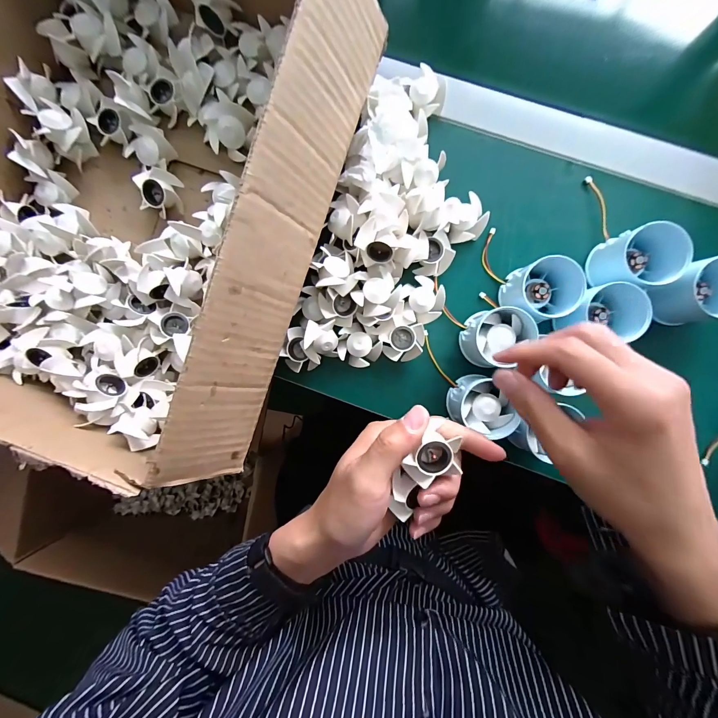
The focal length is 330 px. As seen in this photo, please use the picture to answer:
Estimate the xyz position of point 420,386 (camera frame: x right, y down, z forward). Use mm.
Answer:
(62, 27, 330)

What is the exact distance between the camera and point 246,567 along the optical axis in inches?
9.96

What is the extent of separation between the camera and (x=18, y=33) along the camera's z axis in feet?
0.946

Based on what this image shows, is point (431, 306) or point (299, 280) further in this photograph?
point (431, 306)

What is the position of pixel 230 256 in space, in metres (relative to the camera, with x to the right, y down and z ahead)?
(-0.086, -0.068, 0.218)

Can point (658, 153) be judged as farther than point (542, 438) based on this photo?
Yes

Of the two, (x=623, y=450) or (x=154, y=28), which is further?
(x=154, y=28)

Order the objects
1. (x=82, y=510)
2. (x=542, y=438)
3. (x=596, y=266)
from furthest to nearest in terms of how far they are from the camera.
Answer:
(x=82, y=510), (x=596, y=266), (x=542, y=438)

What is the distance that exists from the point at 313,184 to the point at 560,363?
0.701 feet

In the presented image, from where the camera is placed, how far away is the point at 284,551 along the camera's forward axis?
23.9 cm

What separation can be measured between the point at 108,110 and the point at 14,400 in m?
0.285

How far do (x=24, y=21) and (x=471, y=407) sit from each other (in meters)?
0.523

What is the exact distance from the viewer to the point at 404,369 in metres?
0.332

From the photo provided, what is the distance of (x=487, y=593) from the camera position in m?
0.435

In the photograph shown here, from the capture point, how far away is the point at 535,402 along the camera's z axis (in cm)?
20.7

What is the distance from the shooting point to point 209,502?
3.506ft

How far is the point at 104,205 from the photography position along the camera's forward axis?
1.124ft

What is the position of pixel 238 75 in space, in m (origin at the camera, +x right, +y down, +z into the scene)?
(-0.112, -0.262, 0.303)

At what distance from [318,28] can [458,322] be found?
0.245 metres

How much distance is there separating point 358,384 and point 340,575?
22.0cm

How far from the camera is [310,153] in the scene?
241 millimetres

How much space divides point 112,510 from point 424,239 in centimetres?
118.5

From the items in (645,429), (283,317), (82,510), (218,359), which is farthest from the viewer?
(82,510)
